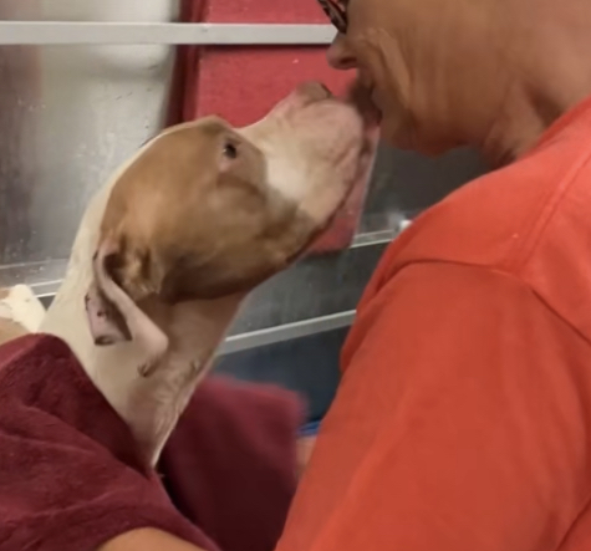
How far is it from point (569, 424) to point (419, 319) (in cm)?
10

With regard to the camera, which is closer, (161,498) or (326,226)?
(161,498)

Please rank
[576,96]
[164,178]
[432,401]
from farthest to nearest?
[164,178], [576,96], [432,401]

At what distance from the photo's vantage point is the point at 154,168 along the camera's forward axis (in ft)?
3.18

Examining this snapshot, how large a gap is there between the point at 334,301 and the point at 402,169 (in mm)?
277

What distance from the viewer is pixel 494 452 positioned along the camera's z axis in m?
0.54

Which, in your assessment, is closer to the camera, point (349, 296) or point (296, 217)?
point (296, 217)

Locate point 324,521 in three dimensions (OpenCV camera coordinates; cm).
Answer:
(2, 14, 58)

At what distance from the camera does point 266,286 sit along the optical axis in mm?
1645

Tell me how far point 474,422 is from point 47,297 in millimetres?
998

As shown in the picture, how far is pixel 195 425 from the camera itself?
1.07 meters

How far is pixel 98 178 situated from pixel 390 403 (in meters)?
0.94

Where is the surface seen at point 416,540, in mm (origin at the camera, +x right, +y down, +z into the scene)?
(66, 146, 554)

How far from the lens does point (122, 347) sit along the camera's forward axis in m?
0.96

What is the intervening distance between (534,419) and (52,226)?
1019mm

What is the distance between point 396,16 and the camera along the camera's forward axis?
2.44ft

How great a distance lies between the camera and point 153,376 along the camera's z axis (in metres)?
0.97

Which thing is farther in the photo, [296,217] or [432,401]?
[296,217]

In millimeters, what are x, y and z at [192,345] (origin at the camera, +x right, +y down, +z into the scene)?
(-105, 71, 1019)

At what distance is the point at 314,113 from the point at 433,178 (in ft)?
2.87

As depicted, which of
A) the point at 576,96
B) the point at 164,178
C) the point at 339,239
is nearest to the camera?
the point at 576,96

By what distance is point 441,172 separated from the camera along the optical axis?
1.87m

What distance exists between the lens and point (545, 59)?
700 mm
